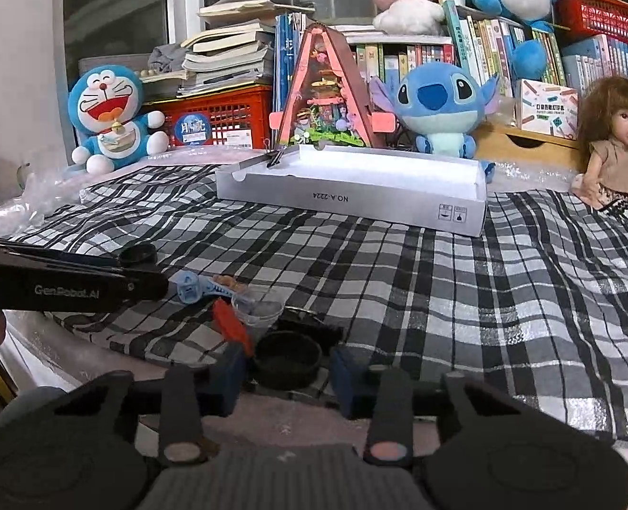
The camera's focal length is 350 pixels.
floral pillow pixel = no floral pillow in this image
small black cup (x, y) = (288, 359)
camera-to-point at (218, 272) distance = 0.261 meters
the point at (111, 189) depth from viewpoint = 0.479 meters
